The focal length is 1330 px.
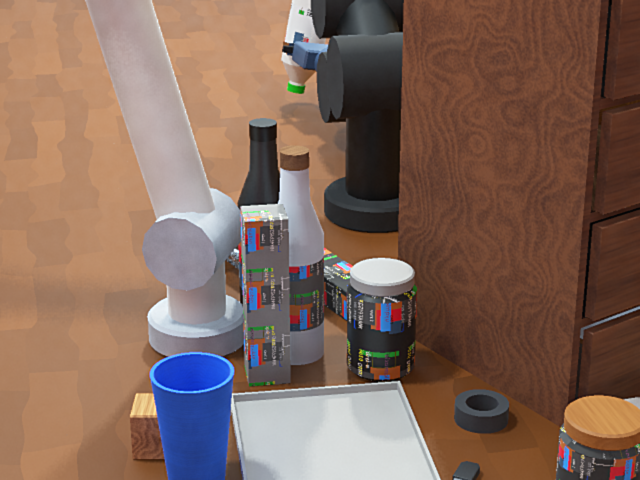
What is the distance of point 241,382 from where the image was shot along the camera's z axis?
1380mm

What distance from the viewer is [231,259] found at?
1606 millimetres

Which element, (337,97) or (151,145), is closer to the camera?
(151,145)

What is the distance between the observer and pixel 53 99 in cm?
228.8

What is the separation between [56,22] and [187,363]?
5.684ft

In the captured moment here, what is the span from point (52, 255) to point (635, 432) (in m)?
0.88

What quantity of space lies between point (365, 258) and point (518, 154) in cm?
44.6

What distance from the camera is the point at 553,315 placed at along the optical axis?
1269mm

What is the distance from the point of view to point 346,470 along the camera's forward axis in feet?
4.01

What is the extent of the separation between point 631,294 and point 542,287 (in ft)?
0.28

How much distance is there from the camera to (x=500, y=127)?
1.27m

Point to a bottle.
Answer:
(303, 258)

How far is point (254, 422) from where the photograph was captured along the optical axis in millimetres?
1301

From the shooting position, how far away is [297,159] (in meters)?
1.34

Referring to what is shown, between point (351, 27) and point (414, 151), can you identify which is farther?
point (351, 27)

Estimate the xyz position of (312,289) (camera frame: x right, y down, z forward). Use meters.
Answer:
(-0.008, 0.052, 1.386)

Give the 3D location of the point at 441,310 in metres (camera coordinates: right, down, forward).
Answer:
(0.129, 0.075, 1.414)

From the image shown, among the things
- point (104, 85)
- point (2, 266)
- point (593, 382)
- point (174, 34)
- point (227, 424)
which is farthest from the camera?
point (174, 34)
